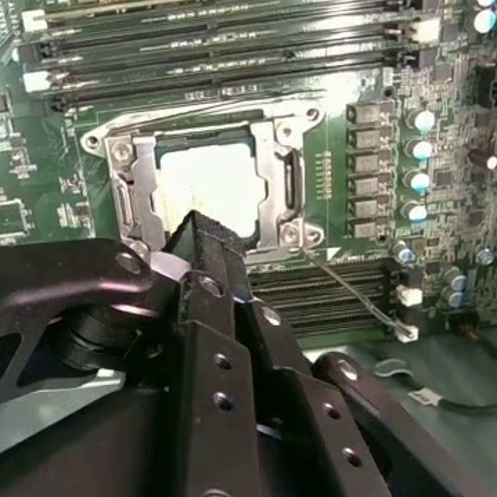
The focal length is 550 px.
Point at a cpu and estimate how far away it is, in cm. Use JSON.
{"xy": [208, 184], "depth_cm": 23.9}
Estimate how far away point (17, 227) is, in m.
0.256
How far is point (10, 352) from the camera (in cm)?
9.6
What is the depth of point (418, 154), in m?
0.233
